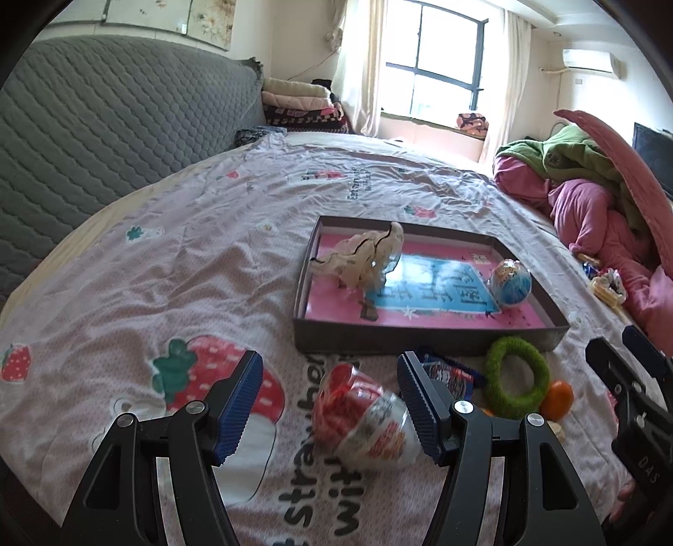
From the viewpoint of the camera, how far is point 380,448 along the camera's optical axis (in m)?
0.120

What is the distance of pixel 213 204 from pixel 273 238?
0.188 m

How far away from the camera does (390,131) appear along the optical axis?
8.042 feet

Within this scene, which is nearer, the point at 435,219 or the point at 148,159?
the point at 435,219

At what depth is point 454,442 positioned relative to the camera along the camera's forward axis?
0.061 meters

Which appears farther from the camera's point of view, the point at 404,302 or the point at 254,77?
the point at 254,77

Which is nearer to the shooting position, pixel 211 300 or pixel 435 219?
pixel 211 300

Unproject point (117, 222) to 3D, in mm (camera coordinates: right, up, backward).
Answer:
(-419, 128, -367)

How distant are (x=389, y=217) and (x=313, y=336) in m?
0.337

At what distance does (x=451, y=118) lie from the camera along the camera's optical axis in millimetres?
2327

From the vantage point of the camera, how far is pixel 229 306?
0.259 metres

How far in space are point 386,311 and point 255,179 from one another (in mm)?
477

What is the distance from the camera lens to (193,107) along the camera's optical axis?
2.404 feet

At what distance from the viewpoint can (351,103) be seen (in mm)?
2103

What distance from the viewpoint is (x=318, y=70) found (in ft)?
6.451

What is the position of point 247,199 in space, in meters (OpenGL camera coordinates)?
(-0.163, 0.171, -0.462)

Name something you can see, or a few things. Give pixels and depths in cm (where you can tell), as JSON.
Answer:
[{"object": "cream bagged toy", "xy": [370, 256], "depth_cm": 26.3}, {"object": "red-and-clear egg-shaped capsule toy", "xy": [366, 416]}, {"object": "blue capsule toy", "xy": [511, 284], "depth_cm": 24.4}, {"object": "blue packet", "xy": [450, 374], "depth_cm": 17.3}]

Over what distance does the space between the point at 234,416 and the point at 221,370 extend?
0.389ft
